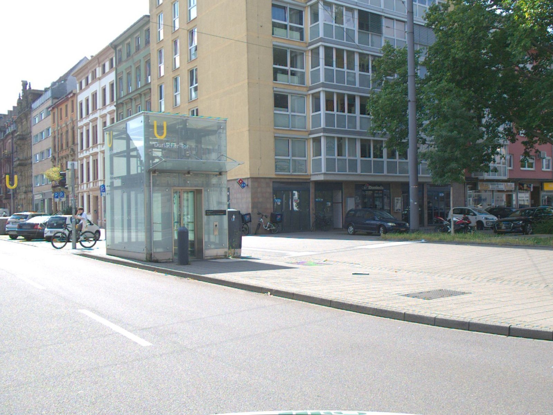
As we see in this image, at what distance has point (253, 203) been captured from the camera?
33689mm

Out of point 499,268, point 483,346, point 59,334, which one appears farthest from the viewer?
point 499,268

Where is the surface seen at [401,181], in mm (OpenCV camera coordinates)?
(9092, -1773, 40330)

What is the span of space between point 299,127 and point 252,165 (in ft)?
14.6

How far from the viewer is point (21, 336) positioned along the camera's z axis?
7465mm

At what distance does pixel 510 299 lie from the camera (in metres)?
9.40

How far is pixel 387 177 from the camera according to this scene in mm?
38005

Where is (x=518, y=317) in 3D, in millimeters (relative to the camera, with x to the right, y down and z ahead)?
(3439, 1488, 7846)

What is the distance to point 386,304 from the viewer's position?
9.06m

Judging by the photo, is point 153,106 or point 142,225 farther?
point 153,106

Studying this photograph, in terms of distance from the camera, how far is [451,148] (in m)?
23.2

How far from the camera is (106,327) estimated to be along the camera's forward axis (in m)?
8.07

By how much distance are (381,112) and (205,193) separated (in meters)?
14.2

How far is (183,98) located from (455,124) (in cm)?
2331

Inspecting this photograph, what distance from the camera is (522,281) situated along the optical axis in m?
11.8

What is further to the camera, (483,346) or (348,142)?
(348,142)

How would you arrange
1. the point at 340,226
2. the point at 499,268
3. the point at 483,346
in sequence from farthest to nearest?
1. the point at 340,226
2. the point at 499,268
3. the point at 483,346

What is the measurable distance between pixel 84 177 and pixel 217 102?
32866 millimetres

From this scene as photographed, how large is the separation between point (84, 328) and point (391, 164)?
32381mm

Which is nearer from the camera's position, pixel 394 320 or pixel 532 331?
pixel 532 331

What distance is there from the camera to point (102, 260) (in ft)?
60.0

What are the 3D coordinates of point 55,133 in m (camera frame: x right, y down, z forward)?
(-29.21, -9.34, 74.69)

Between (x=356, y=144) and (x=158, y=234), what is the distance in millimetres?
22113
